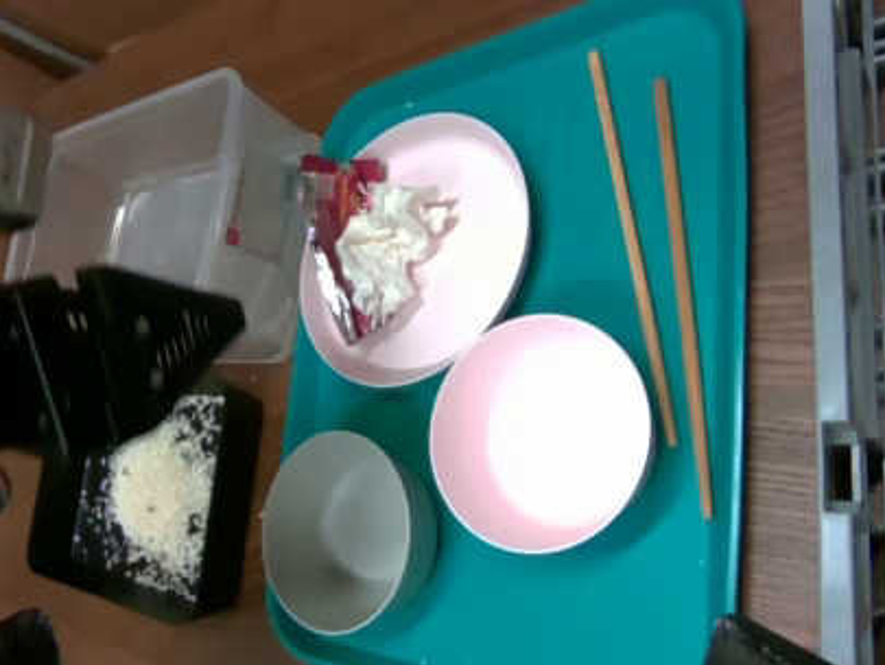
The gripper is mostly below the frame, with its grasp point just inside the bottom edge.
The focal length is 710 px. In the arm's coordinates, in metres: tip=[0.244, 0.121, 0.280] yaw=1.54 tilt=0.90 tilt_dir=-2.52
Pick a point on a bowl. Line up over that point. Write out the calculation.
Bowl: at (543, 412)
Where the gripper would land: (770, 592)
Offset right in the picture ~ -0.100 m
Offset up in the picture ~ 0.092 m
Picture right, in the arm's axes = (cos(yaw), sin(yaw)) = (cos(1.54), sin(1.54)) = (0.031, 1.000)
Picture up, in the arm's axes = (-sin(yaw), cos(yaw)) = (-1.000, 0.031)
Move = offset right * picture right + offset up * picture up = -0.100 * (0.031, 1.000) + 0.092 * (-1.000, 0.031) = (-0.095, -0.097) m
Target = tip + move = (0.244, 0.121) + (-0.095, -0.097) = (0.149, 0.024) m
Length of the move = sqrt((-0.095)**2 + (-0.097)**2) = 0.136 m
Lined up to begin with (within 0.02 m)? 0.136 >= 0.02, so no
